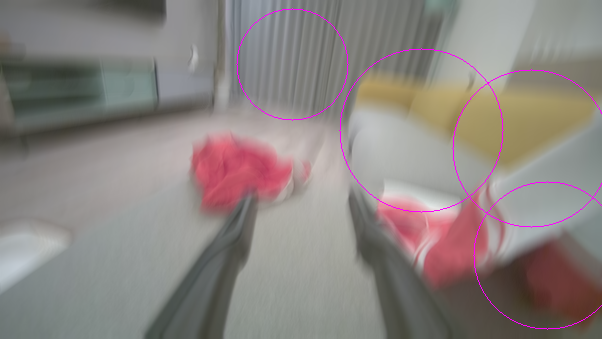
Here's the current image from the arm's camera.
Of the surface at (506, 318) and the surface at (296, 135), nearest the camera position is the surface at (506, 318).
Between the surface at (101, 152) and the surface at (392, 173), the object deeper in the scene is the surface at (101, 152).
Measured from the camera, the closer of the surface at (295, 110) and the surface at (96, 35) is the surface at (96, 35).
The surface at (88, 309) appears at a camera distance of 0.19 meters.
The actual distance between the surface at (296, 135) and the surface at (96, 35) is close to 1.77 meters.
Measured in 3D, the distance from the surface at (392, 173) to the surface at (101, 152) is 1.58 meters.
